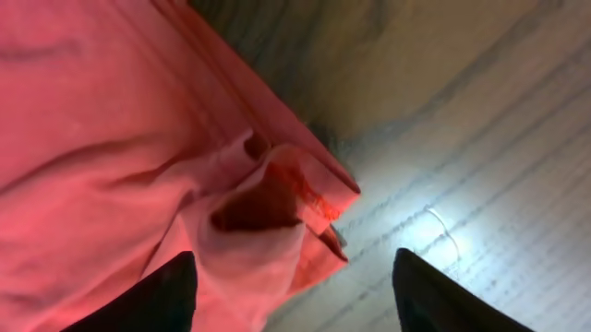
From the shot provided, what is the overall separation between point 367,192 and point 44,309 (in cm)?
19.8

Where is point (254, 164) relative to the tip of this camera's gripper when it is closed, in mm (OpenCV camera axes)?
(-17, -35, 41)

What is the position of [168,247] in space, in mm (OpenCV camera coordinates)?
(-62, 42, 150)

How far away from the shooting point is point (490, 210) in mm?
134

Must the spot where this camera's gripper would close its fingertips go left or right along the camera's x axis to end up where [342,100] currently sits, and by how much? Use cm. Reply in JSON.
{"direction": "right", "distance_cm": 2.1}

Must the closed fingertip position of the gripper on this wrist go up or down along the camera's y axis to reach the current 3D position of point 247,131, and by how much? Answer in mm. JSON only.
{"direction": "up", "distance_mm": 50}

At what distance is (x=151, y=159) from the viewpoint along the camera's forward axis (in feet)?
0.47

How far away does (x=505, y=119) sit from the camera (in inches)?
4.87

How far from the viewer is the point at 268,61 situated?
0.423 ft

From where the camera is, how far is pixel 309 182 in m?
0.13

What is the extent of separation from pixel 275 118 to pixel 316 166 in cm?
2.8

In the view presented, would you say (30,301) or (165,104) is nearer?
(165,104)

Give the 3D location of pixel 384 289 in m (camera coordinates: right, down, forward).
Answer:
(0.046, 0.063, 0.151)

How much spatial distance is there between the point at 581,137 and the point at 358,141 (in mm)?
90

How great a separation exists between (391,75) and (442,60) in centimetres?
2.1

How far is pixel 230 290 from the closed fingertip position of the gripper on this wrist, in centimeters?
3.8

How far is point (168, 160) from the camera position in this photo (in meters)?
0.14

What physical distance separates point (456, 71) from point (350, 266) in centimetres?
10.1

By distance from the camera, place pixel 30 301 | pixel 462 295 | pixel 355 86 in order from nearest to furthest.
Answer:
pixel 462 295 < pixel 355 86 < pixel 30 301

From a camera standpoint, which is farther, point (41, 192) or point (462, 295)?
point (41, 192)

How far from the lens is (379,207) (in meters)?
0.14

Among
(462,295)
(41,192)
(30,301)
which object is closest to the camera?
(462,295)

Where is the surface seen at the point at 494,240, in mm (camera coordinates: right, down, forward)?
(93, 35, 137)

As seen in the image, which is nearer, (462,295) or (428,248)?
(462,295)

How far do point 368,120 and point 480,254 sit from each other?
84mm

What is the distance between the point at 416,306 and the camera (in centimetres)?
8.0

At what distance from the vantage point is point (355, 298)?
154 millimetres
